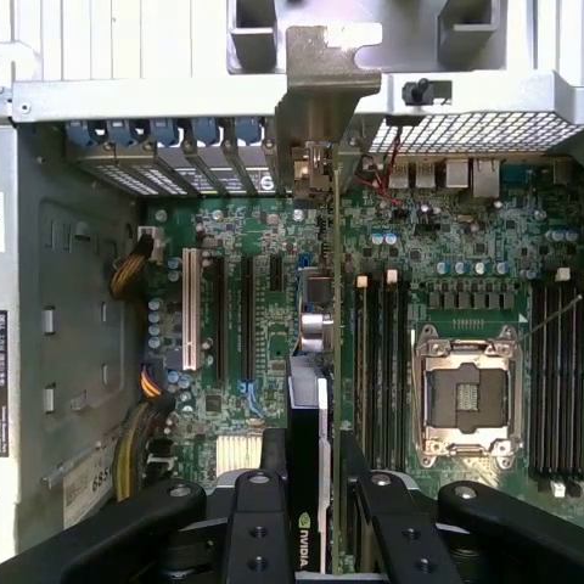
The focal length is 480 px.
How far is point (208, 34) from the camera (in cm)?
36.1
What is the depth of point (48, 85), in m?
0.197
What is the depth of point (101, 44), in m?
0.365
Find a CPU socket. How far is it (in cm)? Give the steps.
Location: (467, 404)
Endpoints: (466, 455), (468, 339)
Apparent size = sqrt((468 - 466)^2 + (455 - 339)^2) = 116 px
Physical size ≈ 8.1 cm
Distance = focal length * physical size / apparent size = 480 * 8.1 / 116 = 33.5 cm
